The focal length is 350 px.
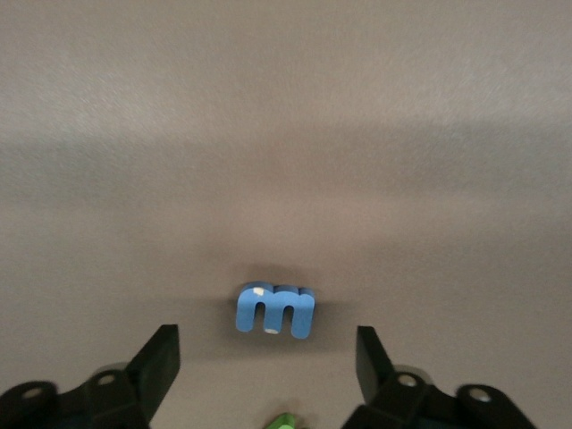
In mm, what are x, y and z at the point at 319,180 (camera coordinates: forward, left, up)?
(159, -14, 18)

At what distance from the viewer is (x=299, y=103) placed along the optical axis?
0.15m

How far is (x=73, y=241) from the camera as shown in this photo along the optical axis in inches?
6.57

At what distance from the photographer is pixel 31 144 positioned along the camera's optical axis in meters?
0.16

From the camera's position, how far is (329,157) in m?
0.16

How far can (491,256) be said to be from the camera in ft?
0.55

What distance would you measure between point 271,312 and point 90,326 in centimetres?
9.5

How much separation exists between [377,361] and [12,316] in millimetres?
182

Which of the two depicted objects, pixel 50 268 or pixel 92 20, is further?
pixel 50 268

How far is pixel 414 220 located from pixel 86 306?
0.17 meters

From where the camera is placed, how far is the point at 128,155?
0.16 meters

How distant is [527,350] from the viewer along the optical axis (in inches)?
7.01

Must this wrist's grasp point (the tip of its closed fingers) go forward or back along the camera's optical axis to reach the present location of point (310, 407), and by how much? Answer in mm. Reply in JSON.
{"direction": "forward", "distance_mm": 23}

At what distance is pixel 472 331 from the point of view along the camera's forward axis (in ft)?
0.58

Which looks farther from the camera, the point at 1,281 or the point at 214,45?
the point at 1,281

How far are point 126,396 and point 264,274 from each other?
8.4cm

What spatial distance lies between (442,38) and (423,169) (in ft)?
0.18

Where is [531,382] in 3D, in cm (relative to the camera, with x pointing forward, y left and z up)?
(18.2, -12.9, -8.7)

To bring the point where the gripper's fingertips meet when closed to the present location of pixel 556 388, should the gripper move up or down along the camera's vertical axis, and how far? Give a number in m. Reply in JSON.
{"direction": "down", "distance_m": 0.028}

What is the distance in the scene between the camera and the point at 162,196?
0.16m

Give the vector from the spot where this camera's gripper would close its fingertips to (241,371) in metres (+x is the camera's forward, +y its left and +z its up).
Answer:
(0.018, 0.015, -0.019)

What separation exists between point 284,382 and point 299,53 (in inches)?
6.37

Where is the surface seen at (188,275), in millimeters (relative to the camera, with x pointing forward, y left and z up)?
(170, 50, -28)

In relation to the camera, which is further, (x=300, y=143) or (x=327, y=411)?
(x=327, y=411)

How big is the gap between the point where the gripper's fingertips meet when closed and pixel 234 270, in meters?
0.04
